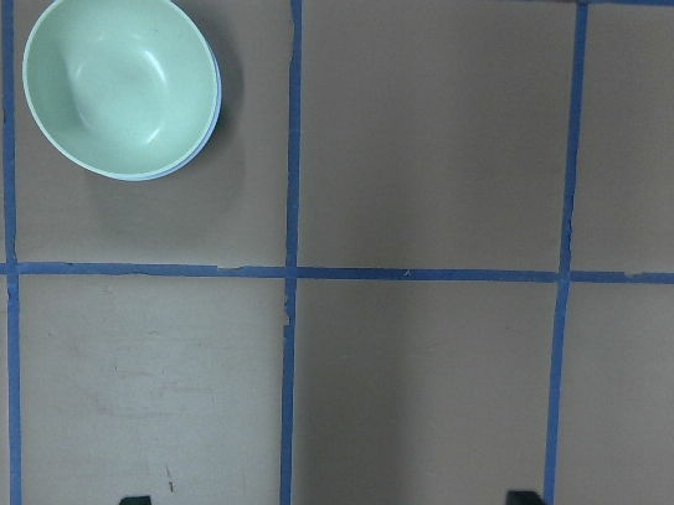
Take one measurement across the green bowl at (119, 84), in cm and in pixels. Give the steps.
True size ≈ 14.4 cm
Edges: (24, 90), (221, 90)
Size in the image = 221 - 24 = 197 px
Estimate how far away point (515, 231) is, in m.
0.504
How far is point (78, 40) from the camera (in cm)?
44.5
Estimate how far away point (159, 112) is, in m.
0.483
